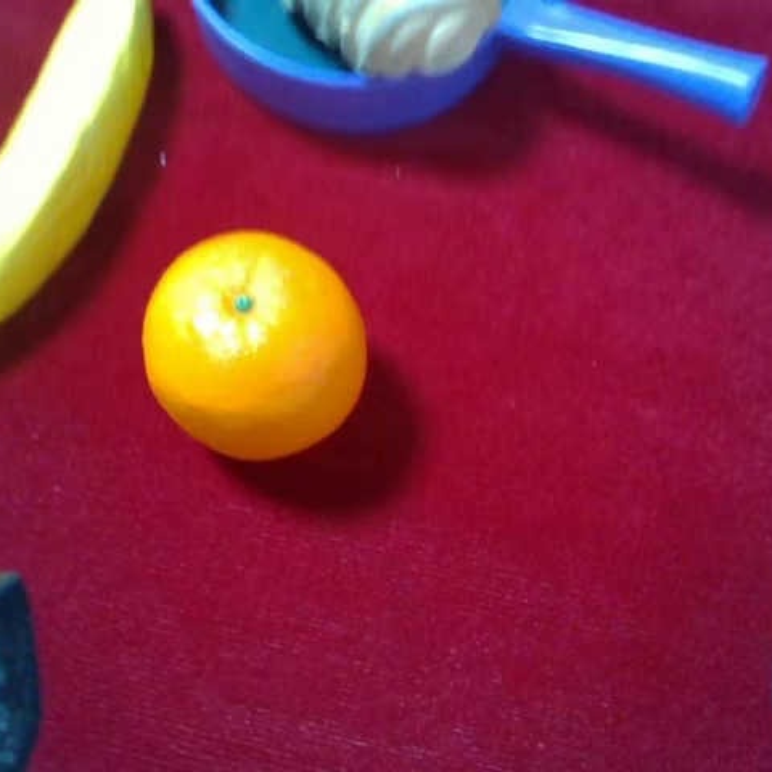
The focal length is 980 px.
width across the orange - 7.8 cm.
which farther the pan or the orange - The pan.
